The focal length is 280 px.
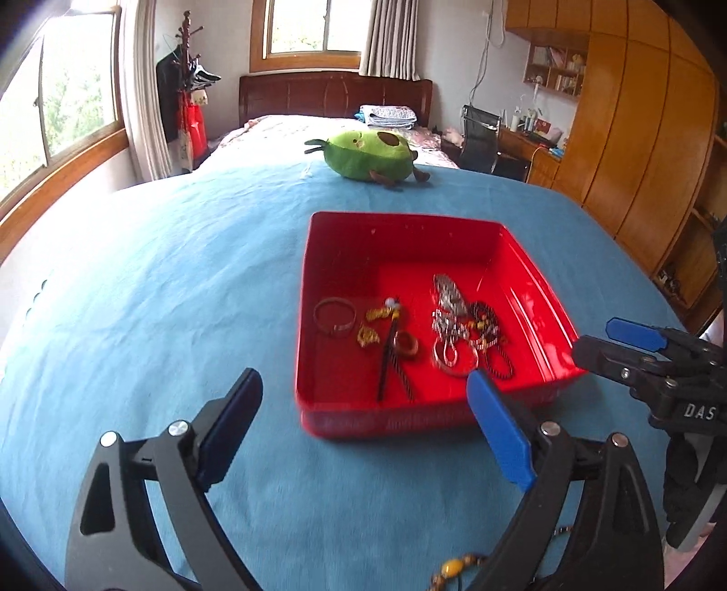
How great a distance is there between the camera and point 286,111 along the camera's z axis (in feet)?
6.863

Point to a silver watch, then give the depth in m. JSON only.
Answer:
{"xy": [448, 293], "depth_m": 0.307}

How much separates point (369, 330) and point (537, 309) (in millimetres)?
191

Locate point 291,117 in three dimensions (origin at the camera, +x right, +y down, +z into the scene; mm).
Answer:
(-617, -1550, 1965)

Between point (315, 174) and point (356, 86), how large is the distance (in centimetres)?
224.5

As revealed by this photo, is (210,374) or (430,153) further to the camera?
(430,153)

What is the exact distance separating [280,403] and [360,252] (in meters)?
0.208

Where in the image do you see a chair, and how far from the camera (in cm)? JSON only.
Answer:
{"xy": [477, 136], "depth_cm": 194.0}

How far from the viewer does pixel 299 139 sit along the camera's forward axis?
1.734 m

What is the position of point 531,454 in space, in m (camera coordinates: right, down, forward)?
(0.048, 0.045, 0.061)

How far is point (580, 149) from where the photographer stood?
1.358 metres

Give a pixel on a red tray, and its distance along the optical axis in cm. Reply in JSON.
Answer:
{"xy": [400, 227], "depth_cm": 33.0}

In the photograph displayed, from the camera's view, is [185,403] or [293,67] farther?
[293,67]

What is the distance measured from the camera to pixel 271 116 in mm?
1952

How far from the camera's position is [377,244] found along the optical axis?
0.343 meters

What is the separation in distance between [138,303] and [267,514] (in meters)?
0.289

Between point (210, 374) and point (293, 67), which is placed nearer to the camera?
point (210, 374)

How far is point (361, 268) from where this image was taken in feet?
1.131

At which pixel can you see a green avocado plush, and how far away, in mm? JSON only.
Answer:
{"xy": [368, 154], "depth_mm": 478}

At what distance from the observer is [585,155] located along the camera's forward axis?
1326 millimetres

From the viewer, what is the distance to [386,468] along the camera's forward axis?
7.39 inches

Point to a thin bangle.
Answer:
[334,315]

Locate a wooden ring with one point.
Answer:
(406,345)
